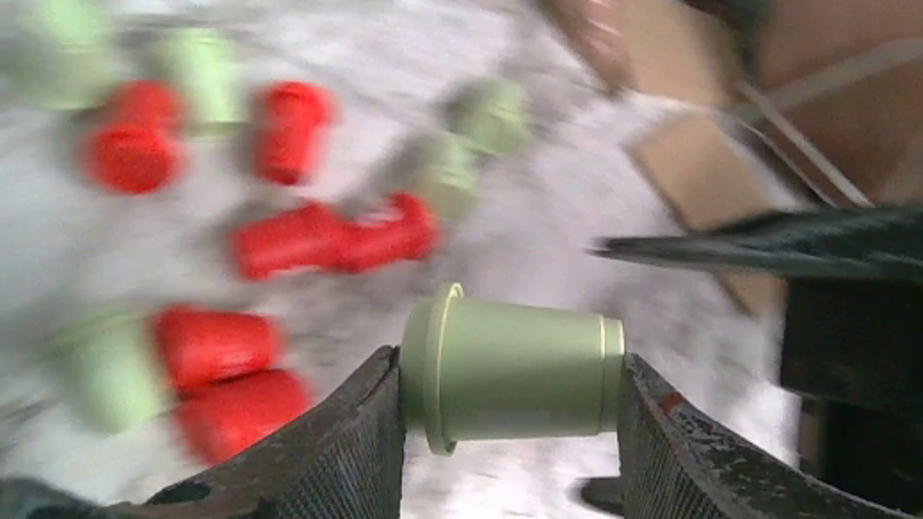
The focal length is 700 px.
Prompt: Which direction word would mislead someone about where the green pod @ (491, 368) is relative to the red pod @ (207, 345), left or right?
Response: Left.

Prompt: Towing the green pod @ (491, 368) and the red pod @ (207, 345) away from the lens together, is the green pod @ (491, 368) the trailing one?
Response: Yes.

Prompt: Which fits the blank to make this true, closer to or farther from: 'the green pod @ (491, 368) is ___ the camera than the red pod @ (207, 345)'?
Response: Closer to.

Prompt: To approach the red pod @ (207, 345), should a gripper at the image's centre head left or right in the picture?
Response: Left.

